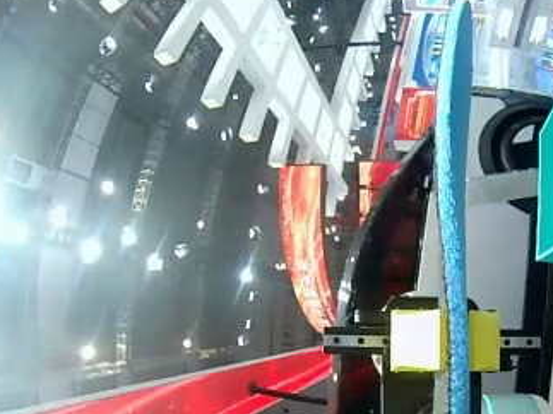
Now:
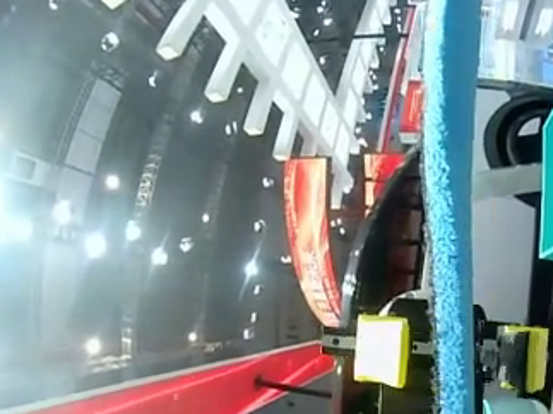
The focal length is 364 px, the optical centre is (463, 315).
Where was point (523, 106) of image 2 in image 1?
[517, 114]
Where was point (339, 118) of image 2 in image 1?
[334, 126]
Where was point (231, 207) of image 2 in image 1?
[227, 214]
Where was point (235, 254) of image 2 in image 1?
[230, 260]
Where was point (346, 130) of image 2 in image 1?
[341, 138]
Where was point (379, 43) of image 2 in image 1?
[374, 51]
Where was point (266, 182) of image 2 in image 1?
[261, 189]
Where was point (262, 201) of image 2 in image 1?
[257, 207]
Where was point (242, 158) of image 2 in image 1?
[237, 164]
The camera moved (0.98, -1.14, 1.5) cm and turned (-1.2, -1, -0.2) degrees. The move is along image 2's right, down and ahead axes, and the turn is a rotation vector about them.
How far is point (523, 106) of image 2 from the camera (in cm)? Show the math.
Same point in image 1: (517, 114)
Lens distortion: too large to triangulate
Estimated depth ≈ 256.8 cm
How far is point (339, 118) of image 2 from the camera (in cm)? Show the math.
Same point in image 1: (334, 126)
Lens distortion: too large to triangulate
Estimated depth ≈ 666.5 cm
